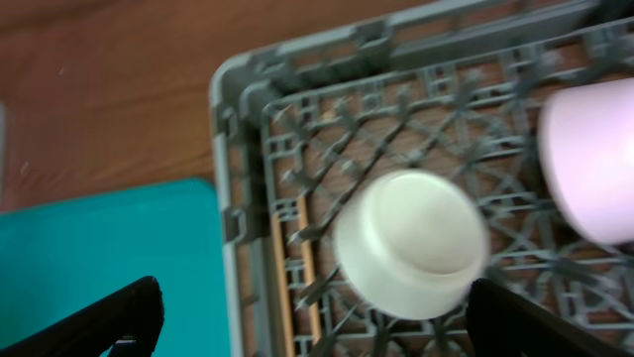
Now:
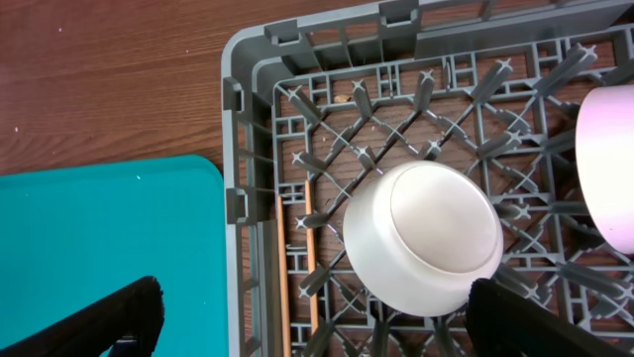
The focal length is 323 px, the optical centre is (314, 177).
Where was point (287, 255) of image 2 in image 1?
[287, 269]
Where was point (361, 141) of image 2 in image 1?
[350, 154]
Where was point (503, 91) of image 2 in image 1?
[478, 98]
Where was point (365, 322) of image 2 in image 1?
[365, 331]
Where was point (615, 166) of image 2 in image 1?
[581, 161]
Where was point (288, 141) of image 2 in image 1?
[281, 159]
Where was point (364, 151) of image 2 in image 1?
[348, 165]
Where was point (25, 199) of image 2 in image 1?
[34, 233]
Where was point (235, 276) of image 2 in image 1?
[234, 293]
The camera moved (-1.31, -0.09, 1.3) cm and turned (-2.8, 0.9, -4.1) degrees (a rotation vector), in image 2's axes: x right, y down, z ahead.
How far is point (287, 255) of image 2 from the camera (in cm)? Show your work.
In image 1: (287, 269)
Lens distortion: small
Without the rotation = (287, 269) rotated by (2.8, -0.9, 4.1) degrees = (276, 250)
Disparity in x = 276 - 287 = -11 px
Pixels from centre = 276 - 314 = -38 px
Depth = (focal length * move right - pixels from centre * move ahead) / disparity = (323 * (-1.31) - (-38) * 1.3) / (-11) = (-423.13 - (-49.4)) / (-11) = -373.73 / (-11) = 34.0 cm
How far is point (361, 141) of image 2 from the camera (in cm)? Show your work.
In image 1: (350, 154)
Lens distortion: small
Without the rotation = (350, 154) rotated by (2.8, -0.9, 4.1) degrees = (347, 141)
Disparity in x = 347 - 361 = -14 px
Pixels from centre = 347 - 314 = 33 px
Depth = (focal length * move right - pixels from centre * move ahead) / disparity = (323 * (-1.31) - 33 * 1.3) / (-14) = (-423.13 - 42.9) / (-14) = -466.03 / (-14) = 33.3 cm
